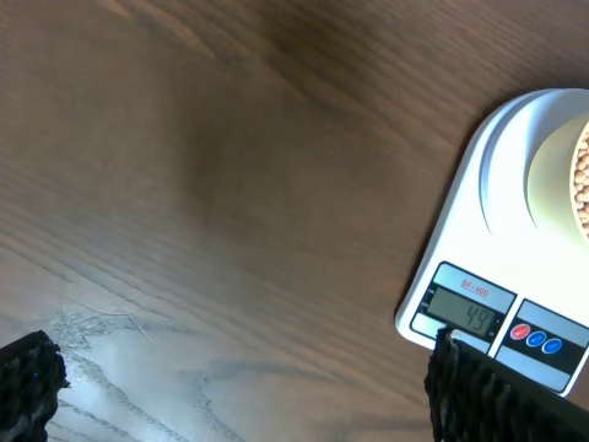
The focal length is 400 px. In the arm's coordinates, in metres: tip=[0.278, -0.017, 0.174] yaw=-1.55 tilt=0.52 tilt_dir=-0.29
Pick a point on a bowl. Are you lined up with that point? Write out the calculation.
Bowl: at (552, 170)
Where the gripper would land: (200, 281)
Gap right in the picture ≈ 0.211 m
Gap up in the picture ≈ 0.073 m
Picture right, in the arm's axes = (cos(yaw), sin(yaw)) = (cos(-1.55), sin(-1.55)) = (0.021, -1.000)
Picture up, in the arm's axes = (-sin(yaw), cos(yaw)) = (1.000, 0.021)
Move = gap right × picture right + gap up × picture up = 0.211 × (0.021, -1.000) + 0.073 × (1.000, 0.021) = (0.077, -0.209) m
New position = tip + move = (0.278, -0.017) + (0.077, -0.209) = (0.355, -0.226) m
Length of the move = √(0.077² + (-0.209)²) = 0.223 m
Lined up (within 0.02 m)? 0.223 ≥ 0.02, so no
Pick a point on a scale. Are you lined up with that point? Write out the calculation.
Scale: at (508, 286)
Where the gripper would land: (200, 281)
Gap right in the picture ≈ 0.219 m
Gap up in the picture ≈ -0.004 m
Picture right, in the arm's axes = (cos(yaw), sin(yaw)) = (cos(-1.55), sin(-1.55)) = (0.021, -1.000)
Picture up, in the arm's axes = (-sin(yaw), cos(yaw)) = (1.000, 0.021)
Move = gap right × picture right + gap up × picture up = 0.219 × (0.021, -1.000) + (-0.004) × (1.000, 0.021) = (0.001, -0.219) m
New position = tip + move = (0.278, -0.017) + (0.001, -0.219) = (0.279, -0.236) m
Length of the move = √(0.001² + (-0.219)²) = 0.219 m
Lined up (within 0.02 m)? 0.219 ≥ 0.02, so no
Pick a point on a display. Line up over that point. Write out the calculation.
Display: at (450, 307)
Where the gripper would land: (200, 281)
Gap right in the picture ≈ 0.176 m
Gap up in the picture ≈ -0.019 m
Picture right, in the arm's axes = (cos(yaw), sin(yaw)) = (cos(-1.55), sin(-1.55)) = (0.021, -1.000)
Picture up, in the arm's axes = (-sin(yaw), cos(yaw)) = (1.000, 0.021)
Move = gap right × picture right + gap up × picture up = 0.176 × (0.021, -1.000) + (-0.019) × (1.000, 0.021) = (-0.015, -0.176) m
New position = tip + move = (0.278, -0.017) + (-0.015, -0.176) = (0.263, -0.193) m
Length of the move = √((-0.015)² + (-0.176)²) = 0.177 m
Lined up already (within 0.02 m)? 0.177 ≥ 0.02, so no
